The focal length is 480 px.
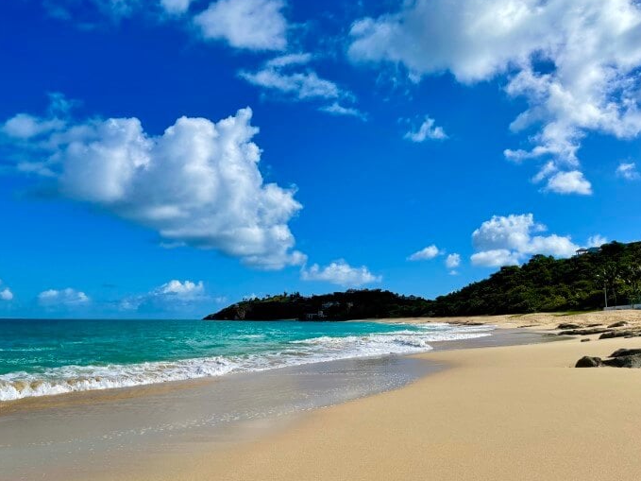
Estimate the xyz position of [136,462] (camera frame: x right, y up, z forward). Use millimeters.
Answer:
(-2094, -2529, 5449)

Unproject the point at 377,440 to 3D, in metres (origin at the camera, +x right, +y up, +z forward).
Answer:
(0.70, -2.47, 5.91)

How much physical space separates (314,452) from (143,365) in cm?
1421

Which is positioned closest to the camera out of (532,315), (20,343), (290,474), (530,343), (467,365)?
(290,474)

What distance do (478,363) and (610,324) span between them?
98.2 ft

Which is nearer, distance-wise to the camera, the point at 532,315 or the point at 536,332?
the point at 536,332

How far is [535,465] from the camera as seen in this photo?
4648 mm

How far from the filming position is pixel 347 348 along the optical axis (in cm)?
2721

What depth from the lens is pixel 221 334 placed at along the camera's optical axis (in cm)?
5381

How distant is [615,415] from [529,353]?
40.3ft

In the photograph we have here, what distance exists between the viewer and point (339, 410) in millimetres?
8177

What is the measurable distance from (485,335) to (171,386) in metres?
33.1

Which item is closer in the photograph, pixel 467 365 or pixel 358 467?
pixel 358 467

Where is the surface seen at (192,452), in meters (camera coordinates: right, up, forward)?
(-1.56, -2.57, 5.82)

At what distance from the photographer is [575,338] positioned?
93.3 ft

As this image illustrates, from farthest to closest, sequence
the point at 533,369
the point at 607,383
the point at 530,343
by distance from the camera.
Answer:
1. the point at 530,343
2. the point at 533,369
3. the point at 607,383

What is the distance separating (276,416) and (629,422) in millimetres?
5099

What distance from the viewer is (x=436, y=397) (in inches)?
354

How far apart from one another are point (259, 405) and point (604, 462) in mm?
6083

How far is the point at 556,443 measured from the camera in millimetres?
5327

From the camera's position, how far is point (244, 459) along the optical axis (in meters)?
5.33

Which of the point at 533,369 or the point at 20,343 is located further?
the point at 20,343

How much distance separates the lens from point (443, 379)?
12134mm
